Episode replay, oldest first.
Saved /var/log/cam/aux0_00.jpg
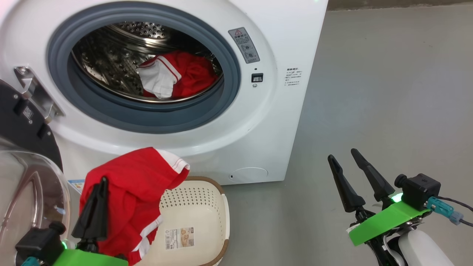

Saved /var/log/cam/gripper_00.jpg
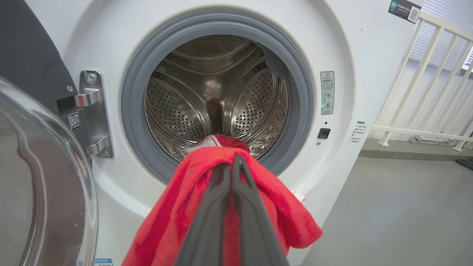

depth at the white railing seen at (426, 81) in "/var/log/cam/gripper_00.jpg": 1.159 m
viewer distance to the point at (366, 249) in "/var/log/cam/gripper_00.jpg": 0.614 m
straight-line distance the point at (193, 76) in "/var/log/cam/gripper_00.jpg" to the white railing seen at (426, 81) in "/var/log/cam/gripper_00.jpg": 1.549 m
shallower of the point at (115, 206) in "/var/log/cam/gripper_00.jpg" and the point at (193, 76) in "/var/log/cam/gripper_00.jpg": the point at (115, 206) in "/var/log/cam/gripper_00.jpg"
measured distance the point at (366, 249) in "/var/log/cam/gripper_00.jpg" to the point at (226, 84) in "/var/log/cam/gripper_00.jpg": 0.734 m
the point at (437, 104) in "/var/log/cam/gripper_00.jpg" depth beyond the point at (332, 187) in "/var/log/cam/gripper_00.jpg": 0.848 m
